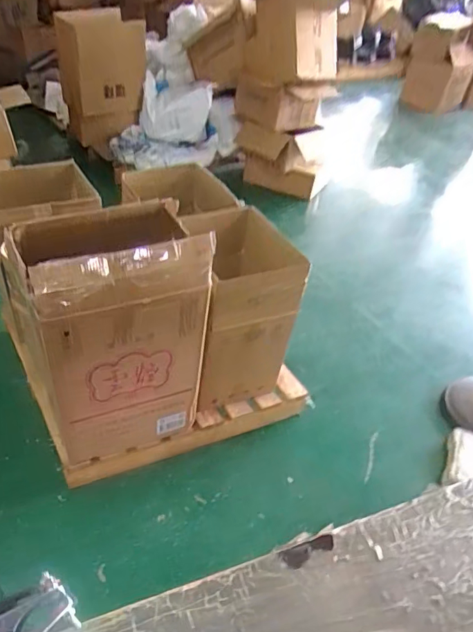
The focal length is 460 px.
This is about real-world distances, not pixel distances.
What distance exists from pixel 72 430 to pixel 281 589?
0.911m

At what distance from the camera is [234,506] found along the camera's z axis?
1.489 meters

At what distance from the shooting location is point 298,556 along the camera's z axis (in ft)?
2.003

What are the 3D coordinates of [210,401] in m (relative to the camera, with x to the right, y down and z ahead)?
(-0.095, 0.313, 1.650)

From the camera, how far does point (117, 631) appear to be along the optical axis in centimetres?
47.0

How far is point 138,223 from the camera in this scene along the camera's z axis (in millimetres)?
1359

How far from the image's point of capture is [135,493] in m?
1.439

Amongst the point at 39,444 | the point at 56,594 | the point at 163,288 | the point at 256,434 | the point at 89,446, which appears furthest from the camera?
the point at 256,434

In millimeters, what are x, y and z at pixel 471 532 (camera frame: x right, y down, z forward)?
(357, 333, 699)

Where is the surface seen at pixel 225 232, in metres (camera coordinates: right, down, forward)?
(-0.056, -0.258, 1.842)

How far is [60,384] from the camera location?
3.979 ft

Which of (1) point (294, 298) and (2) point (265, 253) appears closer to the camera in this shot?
(1) point (294, 298)

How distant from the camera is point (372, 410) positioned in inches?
80.34

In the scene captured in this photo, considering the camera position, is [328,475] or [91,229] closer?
[91,229]

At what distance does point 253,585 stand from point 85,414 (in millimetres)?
862

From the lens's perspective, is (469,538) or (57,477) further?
(57,477)

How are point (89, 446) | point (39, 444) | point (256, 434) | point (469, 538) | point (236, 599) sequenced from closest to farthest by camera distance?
point (236, 599) < point (469, 538) < point (89, 446) < point (39, 444) < point (256, 434)

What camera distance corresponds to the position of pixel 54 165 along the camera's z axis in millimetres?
1828

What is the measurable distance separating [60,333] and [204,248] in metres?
0.413

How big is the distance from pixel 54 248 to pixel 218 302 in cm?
48.1

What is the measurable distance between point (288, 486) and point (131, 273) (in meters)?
0.919

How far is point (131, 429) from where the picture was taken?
1.439 meters

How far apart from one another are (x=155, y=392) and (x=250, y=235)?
73.9 centimetres
